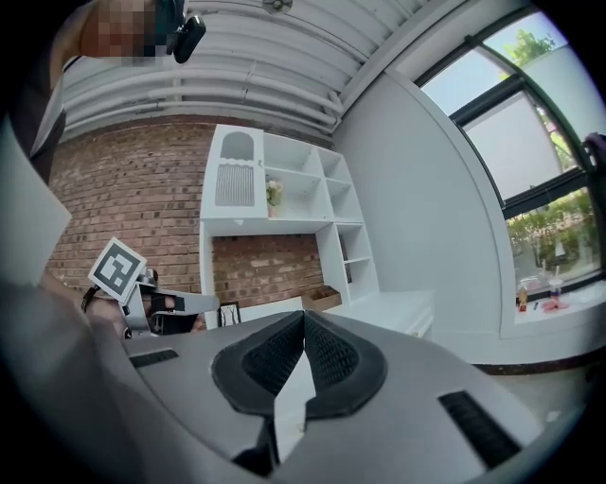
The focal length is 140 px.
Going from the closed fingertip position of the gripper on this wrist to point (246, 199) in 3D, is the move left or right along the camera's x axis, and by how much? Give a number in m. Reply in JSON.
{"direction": "left", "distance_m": 0.270}

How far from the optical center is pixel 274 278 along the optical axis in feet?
3.051

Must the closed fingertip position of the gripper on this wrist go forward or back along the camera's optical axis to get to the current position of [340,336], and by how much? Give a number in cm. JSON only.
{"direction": "back", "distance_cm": 4.0}

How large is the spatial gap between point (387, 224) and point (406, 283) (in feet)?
1.592

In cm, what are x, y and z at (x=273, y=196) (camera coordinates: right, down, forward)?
(-19.3, -27.6, 85.4)

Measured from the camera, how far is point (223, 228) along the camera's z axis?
0.671 metres

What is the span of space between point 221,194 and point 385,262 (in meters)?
1.213

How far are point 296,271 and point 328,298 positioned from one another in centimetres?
31.4

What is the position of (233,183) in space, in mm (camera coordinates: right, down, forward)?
(-348, -279, 633)

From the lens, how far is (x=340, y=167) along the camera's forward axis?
3.796ft

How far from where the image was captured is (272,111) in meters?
1.193

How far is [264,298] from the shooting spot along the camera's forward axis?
868 mm

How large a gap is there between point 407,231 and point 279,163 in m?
1.134

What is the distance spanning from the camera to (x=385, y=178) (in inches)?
42.38

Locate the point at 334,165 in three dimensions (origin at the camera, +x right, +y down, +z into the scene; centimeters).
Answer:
(28.0, -69.2, 121.8)

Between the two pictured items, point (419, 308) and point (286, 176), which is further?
point (286, 176)

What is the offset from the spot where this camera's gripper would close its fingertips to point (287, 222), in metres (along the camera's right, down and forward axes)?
(-0.084, -0.150, 0.655)

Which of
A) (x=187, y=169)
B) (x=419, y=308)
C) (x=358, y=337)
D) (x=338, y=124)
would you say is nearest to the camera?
(x=358, y=337)

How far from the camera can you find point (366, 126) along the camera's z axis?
117.8 cm

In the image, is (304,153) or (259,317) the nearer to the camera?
(259,317)

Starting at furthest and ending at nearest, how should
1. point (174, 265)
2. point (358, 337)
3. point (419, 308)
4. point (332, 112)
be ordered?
point (332, 112)
point (174, 265)
point (419, 308)
point (358, 337)

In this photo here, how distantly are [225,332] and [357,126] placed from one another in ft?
6.217

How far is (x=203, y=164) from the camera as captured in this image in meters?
0.883

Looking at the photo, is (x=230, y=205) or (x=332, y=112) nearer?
(x=230, y=205)

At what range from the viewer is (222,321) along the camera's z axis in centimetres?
61.4

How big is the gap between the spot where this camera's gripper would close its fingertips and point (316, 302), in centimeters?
71.4

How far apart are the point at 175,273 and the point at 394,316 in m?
1.145
